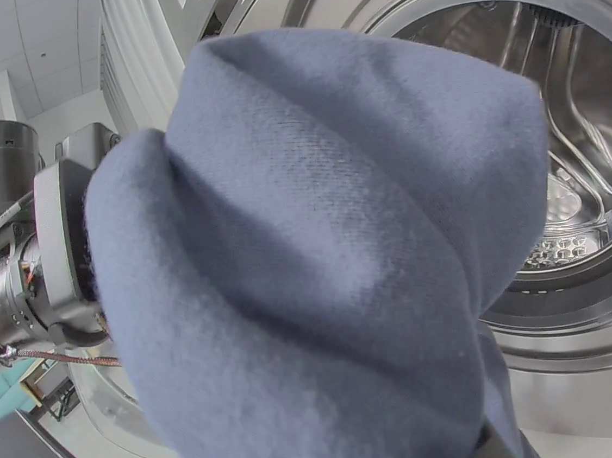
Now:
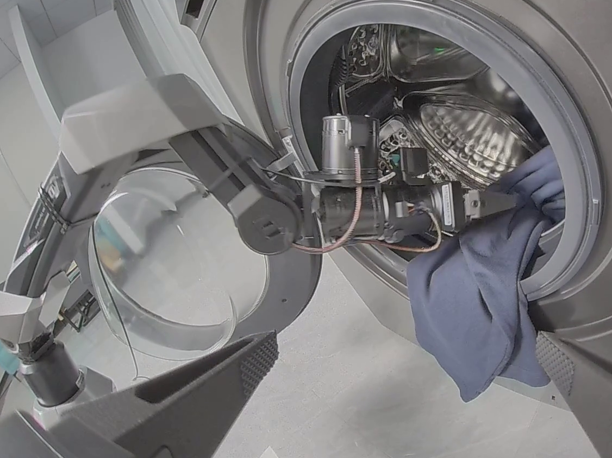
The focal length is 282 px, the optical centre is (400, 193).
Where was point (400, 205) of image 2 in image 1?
moved
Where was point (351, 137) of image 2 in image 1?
moved
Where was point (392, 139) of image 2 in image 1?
hidden
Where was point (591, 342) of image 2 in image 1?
out of view
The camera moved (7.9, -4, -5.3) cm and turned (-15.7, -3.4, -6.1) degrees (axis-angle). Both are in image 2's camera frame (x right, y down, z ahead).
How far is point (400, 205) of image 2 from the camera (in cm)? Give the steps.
Same point in image 1: it moved, so can't triangulate
Depth ≈ 26.5 cm
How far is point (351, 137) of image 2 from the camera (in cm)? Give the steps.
Same point in image 1: it moved, so can't triangulate
Depth ≈ 24.4 cm
